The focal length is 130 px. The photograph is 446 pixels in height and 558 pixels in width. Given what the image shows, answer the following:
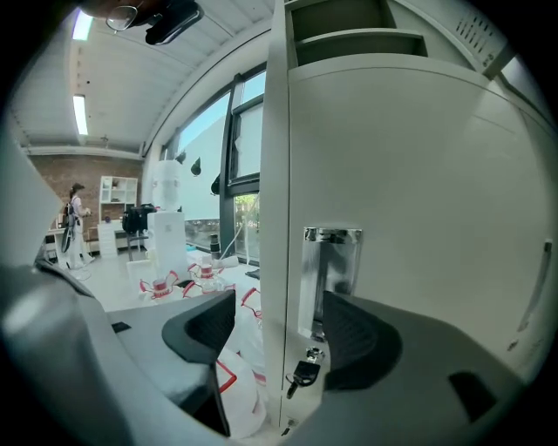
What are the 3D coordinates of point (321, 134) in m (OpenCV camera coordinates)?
(0.034, -0.074, 0.088)

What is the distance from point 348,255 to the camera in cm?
8.6

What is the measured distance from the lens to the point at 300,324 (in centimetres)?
10.7

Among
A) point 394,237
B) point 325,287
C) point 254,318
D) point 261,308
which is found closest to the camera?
point 394,237

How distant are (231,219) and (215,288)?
811 millimetres

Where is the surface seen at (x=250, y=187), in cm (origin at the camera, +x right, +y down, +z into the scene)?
(-22.2, -33.1, 103.2)

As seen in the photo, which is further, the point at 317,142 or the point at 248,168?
the point at 248,168

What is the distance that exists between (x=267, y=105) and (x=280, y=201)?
0.106 metres

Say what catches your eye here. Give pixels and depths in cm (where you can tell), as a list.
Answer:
- key [305, 372]
- chrome recessed handle [330, 277]: 9.5 cm

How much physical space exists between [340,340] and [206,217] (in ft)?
5.419

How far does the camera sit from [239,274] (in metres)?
0.901

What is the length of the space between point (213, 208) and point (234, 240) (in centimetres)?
46.4

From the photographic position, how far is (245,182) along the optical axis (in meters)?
1.043

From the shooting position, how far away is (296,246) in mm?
104

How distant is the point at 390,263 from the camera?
7.3 centimetres

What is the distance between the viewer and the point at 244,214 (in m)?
1.154

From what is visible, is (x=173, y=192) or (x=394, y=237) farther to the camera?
(x=173, y=192)

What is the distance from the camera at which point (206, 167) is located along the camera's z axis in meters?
1.392
